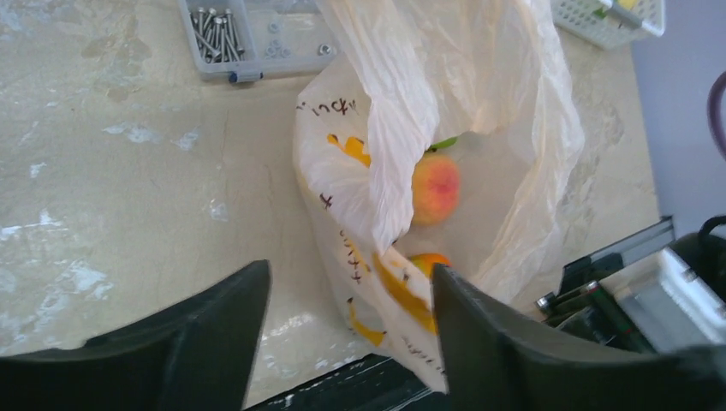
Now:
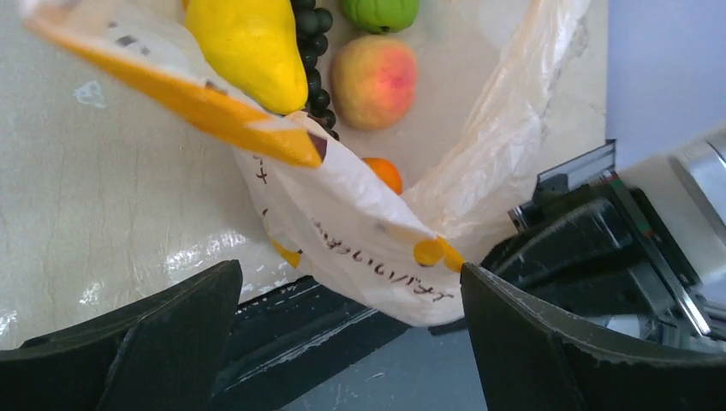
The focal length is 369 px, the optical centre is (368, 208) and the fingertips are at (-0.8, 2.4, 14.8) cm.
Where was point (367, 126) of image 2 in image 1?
[420, 223]
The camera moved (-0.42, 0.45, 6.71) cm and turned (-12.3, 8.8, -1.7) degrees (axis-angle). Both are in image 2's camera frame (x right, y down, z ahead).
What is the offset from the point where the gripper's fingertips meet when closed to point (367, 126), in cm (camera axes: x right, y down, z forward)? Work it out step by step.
Match in image 1: (420, 223)
Lens distortion: small
With the camera's turn undone = (420, 223) rotated by (12.3, -8.8, 1.7) degrees = (364, 144)
Disparity in y = 144 − 126 = 18 px
Pixels from centre = 144 − 208 = -64 px
Depth = (focal length × move down − pixels from centre × move ahead) / disparity = (369 × 0.45 − (-64) × 6.71) / 18 = (166.05 − (-429.44)) / 18 = 595.49 / 18 = 33.1 cm
Right of the camera = (x − centre x) × depth / focal length = (367 − 368) × 33.1 / 369 = -0.1 cm
Down from the camera = (y − centre y) × depth / focal length = (126 − 208) × 33.1 / 369 = -7.4 cm
Offset = (right, down, depth) − fingertips = (-0.1, -7.4, 33.1) − (-0.8, 2.4, 14.8) = (0.7, -9.8, 18.3) cm
If I closed now, would that point be between the fingertips? no
